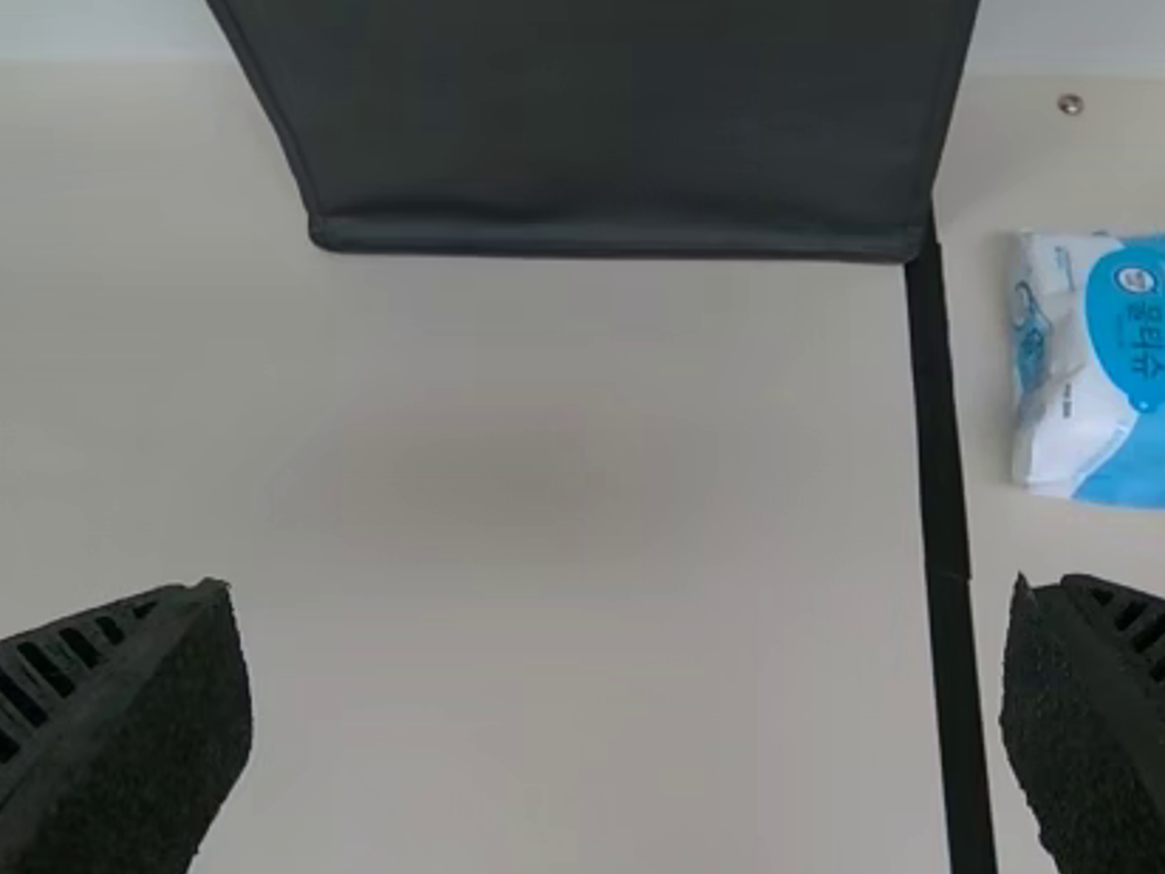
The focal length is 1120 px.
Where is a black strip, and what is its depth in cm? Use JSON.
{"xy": [940, 442], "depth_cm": 50.2}
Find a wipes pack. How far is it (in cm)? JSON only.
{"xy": [1121, 414], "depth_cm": 44.8}
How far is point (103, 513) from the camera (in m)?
0.481
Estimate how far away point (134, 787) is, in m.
0.090
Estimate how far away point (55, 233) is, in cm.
54.5
